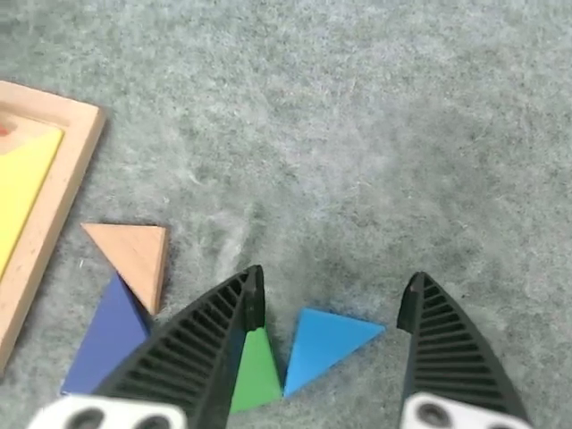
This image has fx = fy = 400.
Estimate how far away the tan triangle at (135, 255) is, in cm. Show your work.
Actual size: about 2.5 cm
Opposite edges: (117, 270), (166, 232)
Size in the image = sqrt((166 - 117)^2 + (270 - 232)^2) = 62 px
Depth = focal length * actual size / size in the image = 400 * 2.5 / 62 = 16.1 cm
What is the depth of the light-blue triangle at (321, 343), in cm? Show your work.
Actual size: about 2.5 cm
Opposite edges: (300, 312), (335, 363)
Size in the image = sqrt((335 - 300)^2 + (363 - 312)^2) = 62 px
Depth = focal length * actual size / size in the image = 400 * 2.5 / 62 = 16.1 cm
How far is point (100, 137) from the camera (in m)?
0.192
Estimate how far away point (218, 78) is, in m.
0.202
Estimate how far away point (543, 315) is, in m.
0.181
